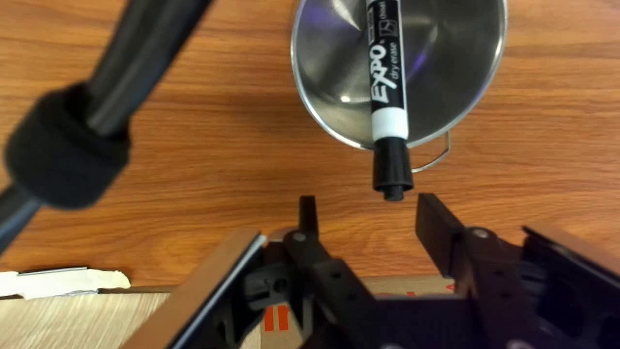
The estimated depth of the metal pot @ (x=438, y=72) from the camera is seven inches.
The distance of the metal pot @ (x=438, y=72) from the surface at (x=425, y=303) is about five inches.
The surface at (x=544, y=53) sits nine inches from the camera.
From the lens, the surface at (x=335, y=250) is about five inches away.
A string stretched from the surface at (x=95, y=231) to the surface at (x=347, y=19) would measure nine inches.
